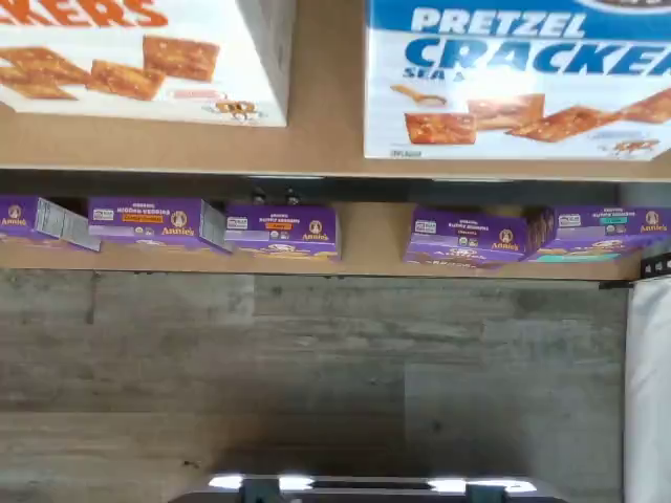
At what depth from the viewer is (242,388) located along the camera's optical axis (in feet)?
3.363

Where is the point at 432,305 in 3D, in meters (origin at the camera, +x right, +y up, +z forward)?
(0.143, -0.069, 1.023)

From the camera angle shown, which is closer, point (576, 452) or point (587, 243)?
point (587, 243)

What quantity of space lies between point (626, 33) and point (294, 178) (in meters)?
0.186

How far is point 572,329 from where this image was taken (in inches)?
39.64

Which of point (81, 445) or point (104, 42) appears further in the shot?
point (81, 445)

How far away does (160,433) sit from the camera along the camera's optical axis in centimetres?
102.3

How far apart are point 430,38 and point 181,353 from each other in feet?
3.029

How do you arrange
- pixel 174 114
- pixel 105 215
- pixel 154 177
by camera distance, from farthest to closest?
pixel 105 215, pixel 154 177, pixel 174 114

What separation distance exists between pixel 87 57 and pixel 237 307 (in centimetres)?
81.6

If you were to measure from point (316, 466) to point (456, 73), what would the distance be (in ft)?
2.924

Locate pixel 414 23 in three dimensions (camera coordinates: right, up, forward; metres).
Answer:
(0.020, 0.067, 0.177)

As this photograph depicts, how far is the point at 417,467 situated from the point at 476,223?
1.452 ft

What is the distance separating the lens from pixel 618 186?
1.091 feet

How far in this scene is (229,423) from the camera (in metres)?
1.020

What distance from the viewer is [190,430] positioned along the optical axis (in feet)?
3.352

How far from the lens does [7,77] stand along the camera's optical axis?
269 mm

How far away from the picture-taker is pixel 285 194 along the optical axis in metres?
0.362

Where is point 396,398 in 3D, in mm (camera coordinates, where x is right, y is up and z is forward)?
(84, -217, 1012)

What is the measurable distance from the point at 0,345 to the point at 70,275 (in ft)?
0.529

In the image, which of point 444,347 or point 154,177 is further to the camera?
point 444,347

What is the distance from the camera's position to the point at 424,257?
87.9 cm

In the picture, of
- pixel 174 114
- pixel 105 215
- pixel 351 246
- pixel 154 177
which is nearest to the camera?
pixel 174 114
